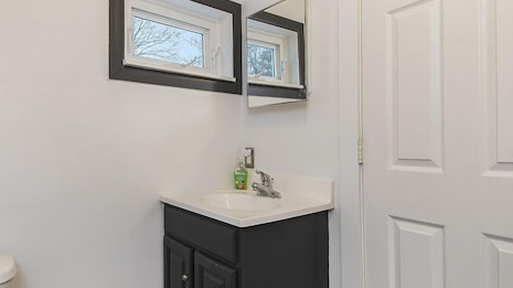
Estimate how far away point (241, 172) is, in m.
1.889
